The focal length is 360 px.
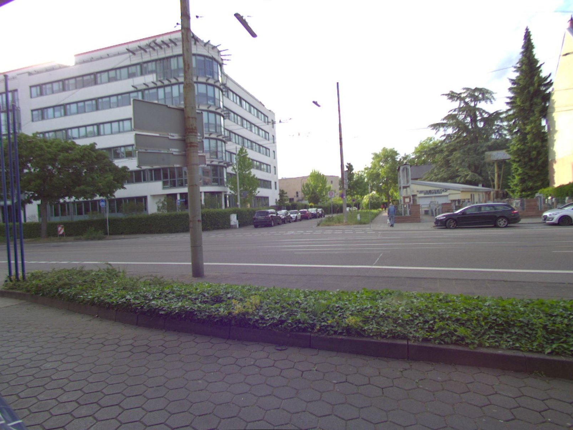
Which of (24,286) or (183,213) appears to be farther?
(183,213)

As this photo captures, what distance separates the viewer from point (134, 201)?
139 ft

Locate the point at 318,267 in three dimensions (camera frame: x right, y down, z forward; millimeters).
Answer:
(957, 1521, 10823)

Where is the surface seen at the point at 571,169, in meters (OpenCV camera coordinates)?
(25.72, -4.02, 33.66)

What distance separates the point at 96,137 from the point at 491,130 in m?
75.3

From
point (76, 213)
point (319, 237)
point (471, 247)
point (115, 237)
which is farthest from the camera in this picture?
point (76, 213)

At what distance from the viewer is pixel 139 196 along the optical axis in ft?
138

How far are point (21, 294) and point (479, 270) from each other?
10.4m

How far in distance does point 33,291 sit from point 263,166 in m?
60.7

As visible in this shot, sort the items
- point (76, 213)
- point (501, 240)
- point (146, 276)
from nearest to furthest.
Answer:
point (146, 276)
point (501, 240)
point (76, 213)

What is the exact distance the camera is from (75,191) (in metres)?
29.1

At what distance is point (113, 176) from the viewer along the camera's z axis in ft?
104

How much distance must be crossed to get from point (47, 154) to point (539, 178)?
4854 centimetres

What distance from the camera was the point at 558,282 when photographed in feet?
24.9

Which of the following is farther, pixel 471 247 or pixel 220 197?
pixel 220 197

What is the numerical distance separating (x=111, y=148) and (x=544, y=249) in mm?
44030

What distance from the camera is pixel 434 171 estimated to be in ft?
251

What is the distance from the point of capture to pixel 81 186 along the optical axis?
30.5m

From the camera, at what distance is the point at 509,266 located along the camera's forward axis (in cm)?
943

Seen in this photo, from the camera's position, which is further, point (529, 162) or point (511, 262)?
point (529, 162)

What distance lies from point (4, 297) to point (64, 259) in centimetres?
1016

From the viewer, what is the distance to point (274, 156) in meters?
73.7

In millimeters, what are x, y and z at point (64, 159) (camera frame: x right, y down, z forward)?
(-18391, -4433, 28749)
